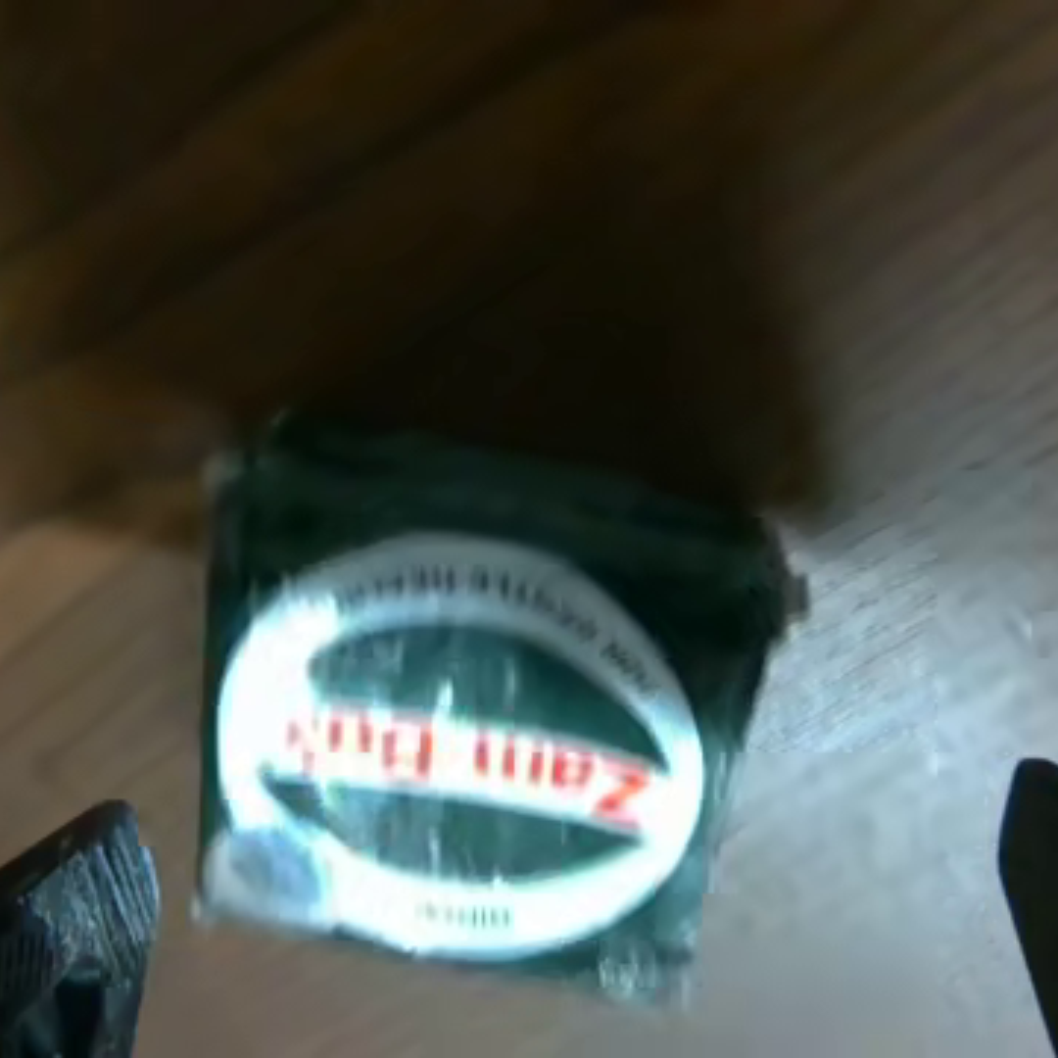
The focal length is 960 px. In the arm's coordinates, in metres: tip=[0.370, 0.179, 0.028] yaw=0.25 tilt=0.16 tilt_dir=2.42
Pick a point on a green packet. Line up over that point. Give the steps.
Green packet: pixel (498, 618)
Spot straight below the gripper: (561, 809)
Error right in the picture ≈ -0.007 m
Error up in the picture ≈ 0.022 m
Picture right, in the arm's axes = (cos(yaw), sin(yaw)) = (cos(0.25), sin(0.25)) = (0.969, 0.247)
Picture up, in the arm's axes = (-sin(yaw), cos(yaw)) = (-0.247, 0.969)
Move = error right × picture right + error up × picture up = -0.007 × (0.969, 0.247) + 0.022 × (-0.247, 0.969) = (-0.012, 0.020) m
Target = tip + move = (0.370, 0.179) + (-0.012, 0.020) = (0.358, 0.199) m
Distance to move = √((-0.012)² + 0.020²) = 0.023 m
Already lined up (within 0.02 m)? 0.023 ≥ 0.02, so no
